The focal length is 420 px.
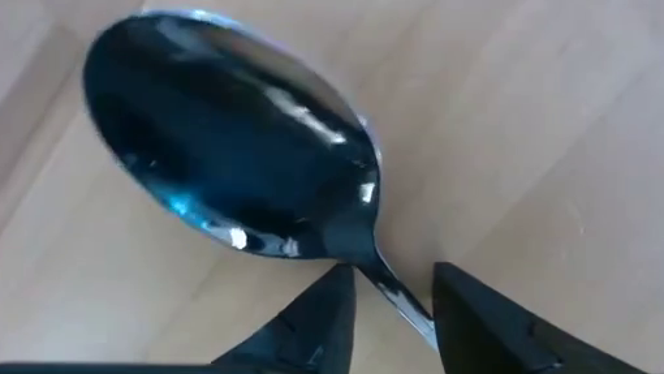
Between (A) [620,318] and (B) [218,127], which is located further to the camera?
(A) [620,318]

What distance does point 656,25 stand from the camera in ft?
0.297

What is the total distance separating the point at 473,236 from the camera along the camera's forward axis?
0.333 feet

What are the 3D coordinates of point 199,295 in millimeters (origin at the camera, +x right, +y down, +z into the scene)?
(-33, 27, 105)

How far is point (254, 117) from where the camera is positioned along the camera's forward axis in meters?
0.086

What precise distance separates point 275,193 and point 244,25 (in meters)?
0.036

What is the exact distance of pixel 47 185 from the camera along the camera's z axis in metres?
0.098

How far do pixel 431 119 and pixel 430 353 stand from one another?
0.061 meters

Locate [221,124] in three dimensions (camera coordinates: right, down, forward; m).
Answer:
(-0.022, -0.013, 0.087)

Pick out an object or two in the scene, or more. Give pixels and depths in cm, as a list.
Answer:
- spoon [232,137]: 8.8 cm

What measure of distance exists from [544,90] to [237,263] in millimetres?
81

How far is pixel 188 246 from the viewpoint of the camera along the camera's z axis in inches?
3.95

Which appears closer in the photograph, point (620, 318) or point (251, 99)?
point (251, 99)

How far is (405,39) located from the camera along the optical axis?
0.091 meters

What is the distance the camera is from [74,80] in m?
0.093

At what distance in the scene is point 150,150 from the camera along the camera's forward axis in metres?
0.089

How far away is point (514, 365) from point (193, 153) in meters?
0.071
